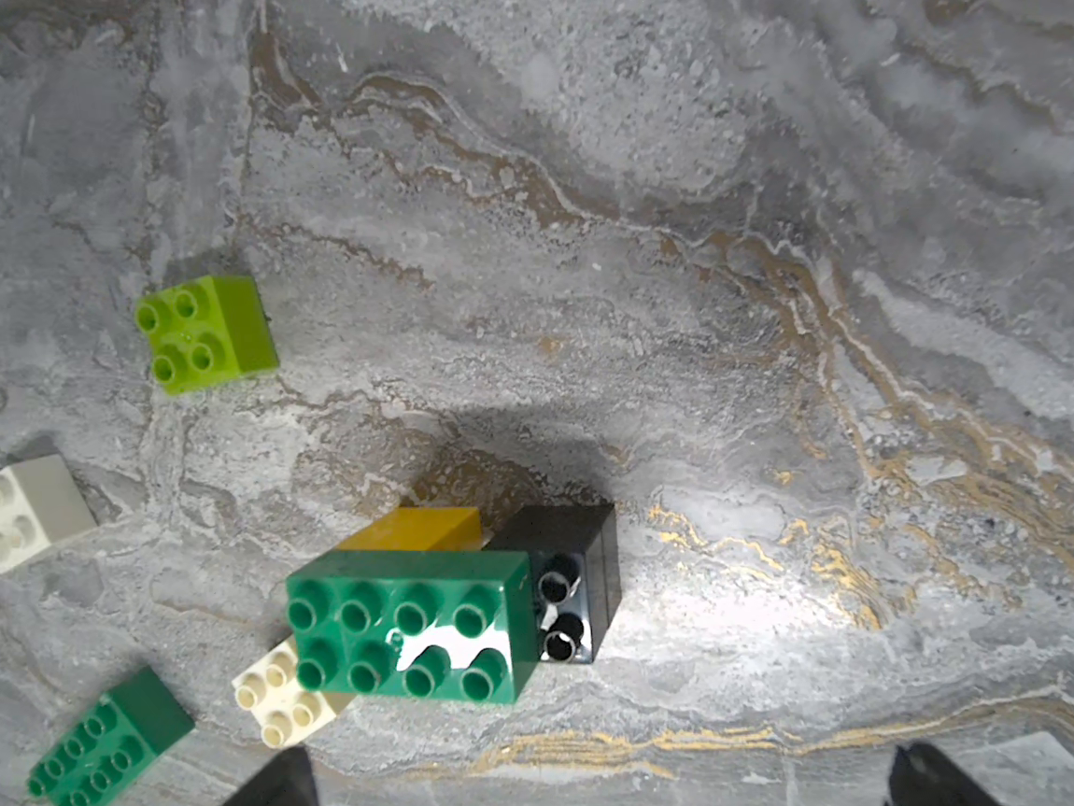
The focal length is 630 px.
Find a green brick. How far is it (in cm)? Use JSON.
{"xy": [406, 623], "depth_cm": 16.0}
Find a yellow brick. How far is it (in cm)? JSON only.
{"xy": [412, 530], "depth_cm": 19.9}
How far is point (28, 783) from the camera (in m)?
0.259
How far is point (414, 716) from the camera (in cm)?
23.8
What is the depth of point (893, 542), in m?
0.189
